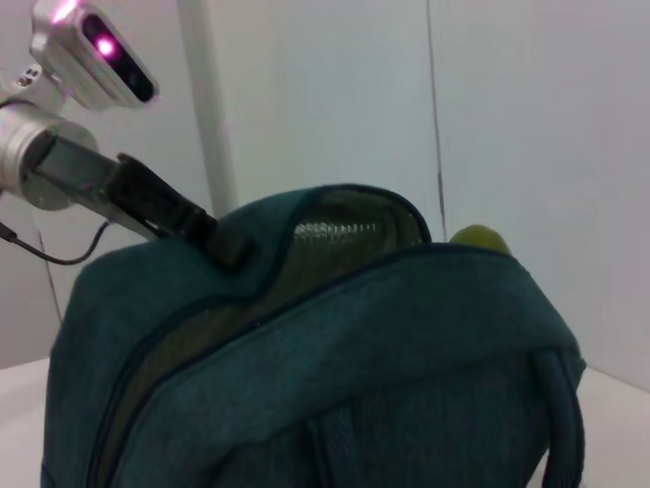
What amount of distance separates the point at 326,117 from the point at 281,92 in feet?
0.508

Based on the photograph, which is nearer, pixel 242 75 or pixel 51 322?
pixel 242 75

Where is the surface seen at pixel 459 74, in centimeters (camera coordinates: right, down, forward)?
(11.4, -15.3, 55.3)

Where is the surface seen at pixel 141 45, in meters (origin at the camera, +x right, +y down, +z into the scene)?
(-0.394, -0.414, 1.283)

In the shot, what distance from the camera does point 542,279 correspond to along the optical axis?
525 millimetres

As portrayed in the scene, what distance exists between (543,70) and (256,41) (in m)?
0.628

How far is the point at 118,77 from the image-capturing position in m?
0.406

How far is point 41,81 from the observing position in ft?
1.277

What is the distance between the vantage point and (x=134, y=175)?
0.297 metres

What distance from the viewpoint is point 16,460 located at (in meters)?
0.508

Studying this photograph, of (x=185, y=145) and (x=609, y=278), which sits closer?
(x=609, y=278)

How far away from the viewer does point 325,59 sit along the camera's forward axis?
0.781 meters

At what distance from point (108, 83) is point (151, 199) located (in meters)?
0.154

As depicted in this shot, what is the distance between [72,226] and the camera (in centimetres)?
135.7

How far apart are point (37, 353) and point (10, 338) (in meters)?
0.065

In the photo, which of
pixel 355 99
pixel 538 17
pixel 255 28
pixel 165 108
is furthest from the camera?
pixel 165 108

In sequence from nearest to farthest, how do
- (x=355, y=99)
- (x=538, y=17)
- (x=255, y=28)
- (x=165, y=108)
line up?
1. (x=538, y=17)
2. (x=355, y=99)
3. (x=255, y=28)
4. (x=165, y=108)

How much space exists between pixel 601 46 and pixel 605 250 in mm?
145

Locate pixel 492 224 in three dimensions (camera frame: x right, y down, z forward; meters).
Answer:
(0.146, -0.020, 0.561)

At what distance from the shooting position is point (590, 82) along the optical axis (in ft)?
1.417

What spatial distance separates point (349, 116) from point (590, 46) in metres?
0.365

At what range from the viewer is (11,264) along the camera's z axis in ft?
4.450

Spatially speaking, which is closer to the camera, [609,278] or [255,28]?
[609,278]
